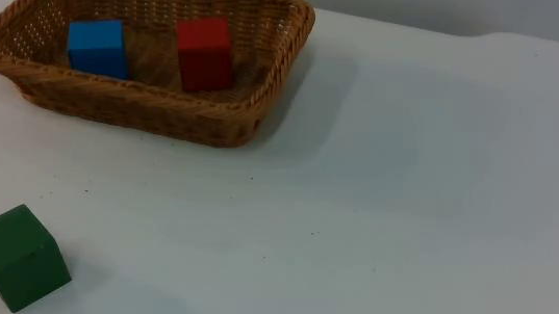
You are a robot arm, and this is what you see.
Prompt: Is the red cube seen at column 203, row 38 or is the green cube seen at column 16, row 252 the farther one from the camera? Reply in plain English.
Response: Of the red cube seen at column 203, row 38 and the green cube seen at column 16, row 252, the camera is farther from the red cube.

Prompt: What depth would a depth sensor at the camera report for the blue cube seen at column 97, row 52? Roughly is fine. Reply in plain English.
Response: The camera is separated from the blue cube seen at column 97, row 52 by 0.59 m.

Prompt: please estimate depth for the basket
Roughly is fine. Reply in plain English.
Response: The basket sits 0.64 m from the camera.

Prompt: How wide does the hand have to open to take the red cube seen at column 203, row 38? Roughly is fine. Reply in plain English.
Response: The red cube seen at column 203, row 38 has a width of 0.05 m.

